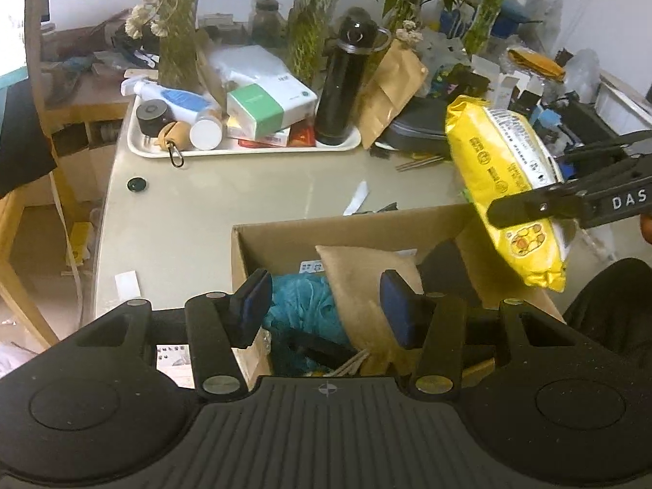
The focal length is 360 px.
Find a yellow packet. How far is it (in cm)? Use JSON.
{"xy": [497, 151], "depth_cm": 21.2}
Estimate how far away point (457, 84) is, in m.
0.80
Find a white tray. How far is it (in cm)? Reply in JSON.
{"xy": [142, 147], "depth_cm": 55.1}
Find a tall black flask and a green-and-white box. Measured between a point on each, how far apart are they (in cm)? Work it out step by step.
Tall black flask: pixel (358, 31), depth ≈ 52.8 cm
Green-and-white box: pixel (266, 105), depth ≈ 57.1 cm
Gap across the image ≈ 18.6 cm
Depth gap = 57.1 - 52.8 = 4.3 cm
Distance = √(gap across the image² + depth gap²) = √(18.6² + 4.3²) = 19.1 cm
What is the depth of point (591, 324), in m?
0.32
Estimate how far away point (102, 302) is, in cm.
35.4
